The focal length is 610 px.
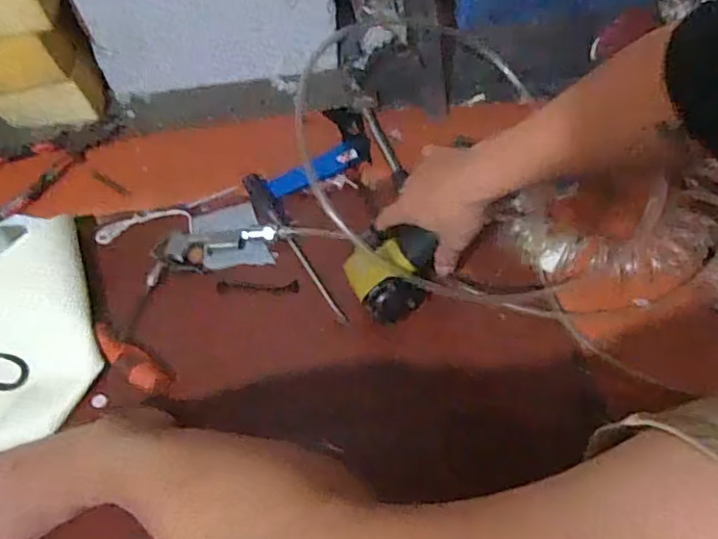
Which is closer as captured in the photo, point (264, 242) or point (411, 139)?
point (264, 242)

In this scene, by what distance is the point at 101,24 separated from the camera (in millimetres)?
730

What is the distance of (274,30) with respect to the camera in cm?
78.7

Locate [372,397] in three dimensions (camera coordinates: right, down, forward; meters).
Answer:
(0.014, 0.134, 0.636)

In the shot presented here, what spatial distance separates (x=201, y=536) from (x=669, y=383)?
51.3 centimetres

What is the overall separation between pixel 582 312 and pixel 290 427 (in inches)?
13.24

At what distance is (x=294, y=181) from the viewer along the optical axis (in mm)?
744

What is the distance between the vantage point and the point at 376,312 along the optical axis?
0.606 metres

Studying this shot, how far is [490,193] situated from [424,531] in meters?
0.303

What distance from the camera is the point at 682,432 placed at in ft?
0.989

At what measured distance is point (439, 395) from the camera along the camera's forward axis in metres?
0.646

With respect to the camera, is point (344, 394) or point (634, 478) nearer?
point (634, 478)

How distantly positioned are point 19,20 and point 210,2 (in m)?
0.218

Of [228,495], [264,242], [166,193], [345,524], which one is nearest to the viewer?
[345,524]

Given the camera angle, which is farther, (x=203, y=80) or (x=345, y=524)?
(x=203, y=80)

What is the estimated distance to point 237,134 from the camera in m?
0.808

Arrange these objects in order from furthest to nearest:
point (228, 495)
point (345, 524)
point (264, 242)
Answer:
point (264, 242), point (228, 495), point (345, 524)

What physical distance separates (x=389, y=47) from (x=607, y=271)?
42.9 centimetres

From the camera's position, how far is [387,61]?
2.786 ft

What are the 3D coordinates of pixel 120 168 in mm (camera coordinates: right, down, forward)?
(-311, -131, 777)

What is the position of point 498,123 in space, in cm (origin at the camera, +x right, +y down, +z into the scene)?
(18.1, -19.0, 80.0)

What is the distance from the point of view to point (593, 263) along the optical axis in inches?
26.77

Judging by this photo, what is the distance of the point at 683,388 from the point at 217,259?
51.8 cm
